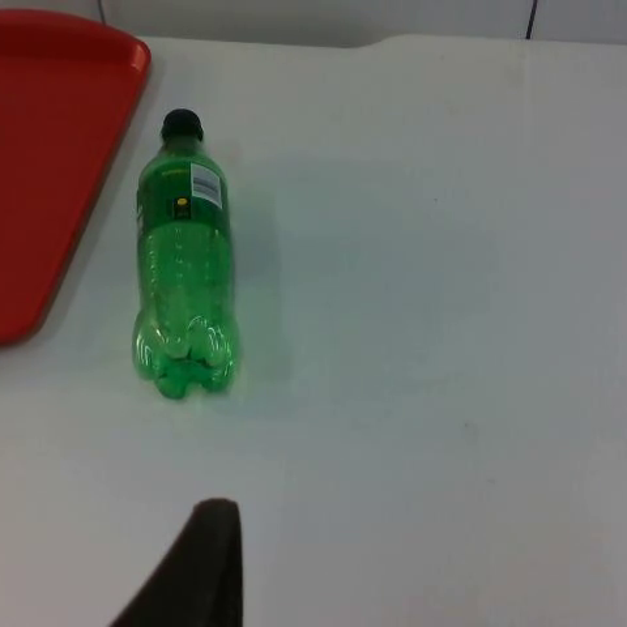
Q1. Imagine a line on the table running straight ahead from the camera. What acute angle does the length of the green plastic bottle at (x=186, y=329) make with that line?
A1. around 4°

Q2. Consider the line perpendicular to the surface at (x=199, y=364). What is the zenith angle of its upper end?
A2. around 58°

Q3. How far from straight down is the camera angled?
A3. around 42°

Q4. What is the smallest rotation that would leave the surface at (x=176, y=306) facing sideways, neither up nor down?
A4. around 60°

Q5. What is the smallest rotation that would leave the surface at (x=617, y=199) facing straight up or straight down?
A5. around 0°

